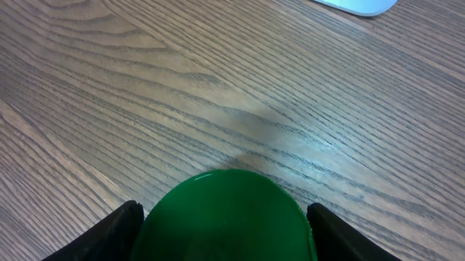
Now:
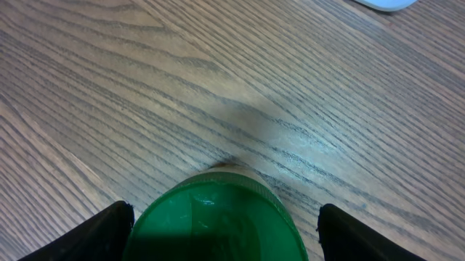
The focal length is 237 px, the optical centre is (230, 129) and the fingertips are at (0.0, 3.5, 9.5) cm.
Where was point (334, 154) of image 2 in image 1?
[330, 150]
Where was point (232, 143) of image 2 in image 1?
[236, 147]
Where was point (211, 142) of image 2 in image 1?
[217, 148]
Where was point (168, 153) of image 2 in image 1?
[178, 160]
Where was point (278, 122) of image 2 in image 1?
[276, 125]
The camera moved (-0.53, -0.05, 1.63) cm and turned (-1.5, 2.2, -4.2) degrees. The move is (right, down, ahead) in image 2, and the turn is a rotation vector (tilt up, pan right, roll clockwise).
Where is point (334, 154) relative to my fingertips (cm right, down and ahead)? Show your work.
Match in image 1: (330, 150)
Lens distortion: small
Corrected for the turn = (330, 150) rotated by (1.5, -2.2, 4.2) degrees = (318, 150)
Disparity in x = 318 − 334 = -16 px
Pixels from centre = 318 − 230 = 88 px
Depth = (focal length × move right − pixels from centre × move ahead) ÷ disparity = (237 × (-0.53) − 88 × 1.63) ÷ (-16) = (-125.61 − 143.44) ÷ (-16) = -269.05 ÷ (-16) = 16.8 cm
Right of the camera = (x − centre x) × depth ÷ focal length = (334 − 230) × 16.8 ÷ 237 = 7.4 cm
Down from the camera = (y − centre y) × depth ÷ focal length = (154 − 129) × 16.8 ÷ 237 = 1.8 cm
Offset = (right, down, depth) − fingertips = (7.4, 1.8, 16.8) − (0.0, 3.5, 9.5) = (7.4, -1.7, 7.3) cm
Is that point where the fingertips would close? no
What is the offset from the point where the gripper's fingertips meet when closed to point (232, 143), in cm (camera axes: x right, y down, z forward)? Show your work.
Match in image 1: (236, 147)
Lens distortion: small
Corrected for the turn = (236, 147) rotated by (1.5, -2.2, 4.2) degrees = (226, 141)
Disparity in x = 226 − 232 = -6 px, too small to triangulate
Depth ≈ 16.8 cm
Right of the camera = (x − centre x) × depth ÷ focal length = (232 − 230) × 16.8 ÷ 237 = 0.1 cm
Down from the camera = (y − centre y) × depth ÷ focal length = (143 − 129) × 16.8 ÷ 237 = 1.0 cm
Offset = (right, down, depth) − fingertips = (0.1, 1.0, 16.8) − (0.0, 3.5, 9.5) = (0.1, -2.5, 7.3) cm
Is that point where the fingertips would close? no
